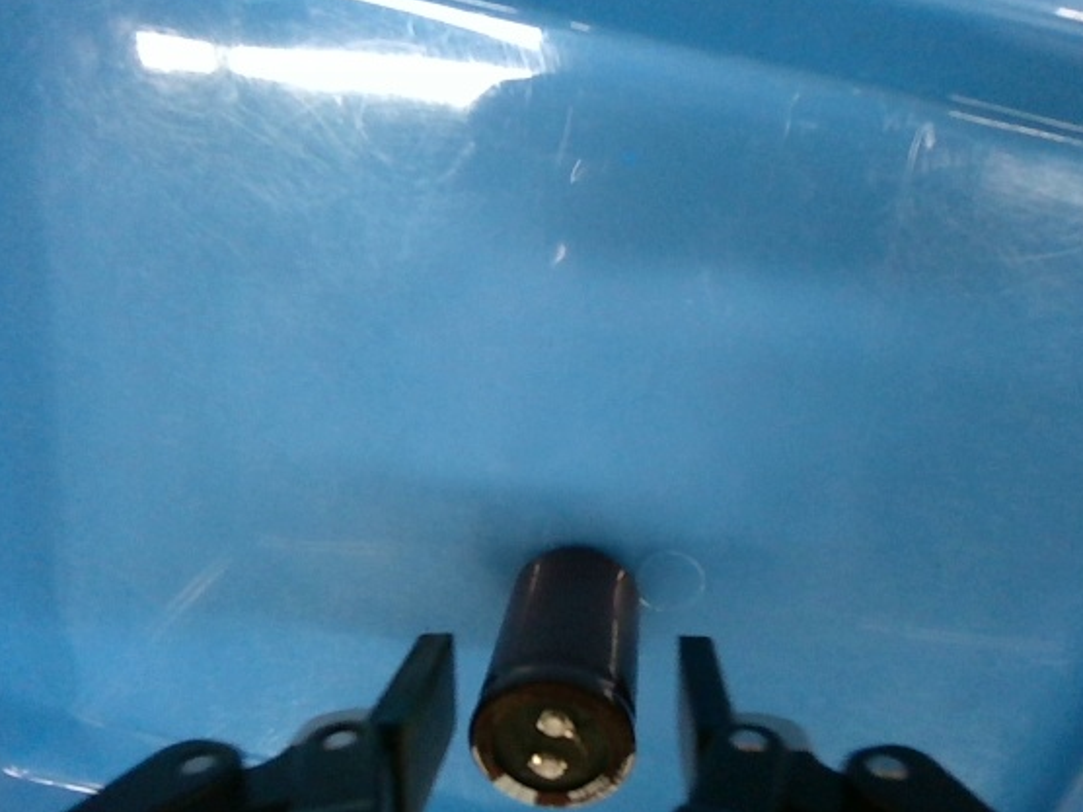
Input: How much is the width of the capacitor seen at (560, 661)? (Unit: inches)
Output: The capacitor seen at (560, 661): about 1.1 inches.
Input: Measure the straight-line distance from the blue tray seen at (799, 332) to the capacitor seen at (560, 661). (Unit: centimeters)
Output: That's roughly 7.8 centimeters.
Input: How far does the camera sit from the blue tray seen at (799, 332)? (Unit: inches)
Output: Looks like 5.9 inches.
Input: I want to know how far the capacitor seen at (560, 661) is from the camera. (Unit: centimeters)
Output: I'd say 13.3 centimeters.
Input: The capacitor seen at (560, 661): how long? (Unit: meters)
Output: I make the capacitor seen at (560, 661) about 0.052 meters.
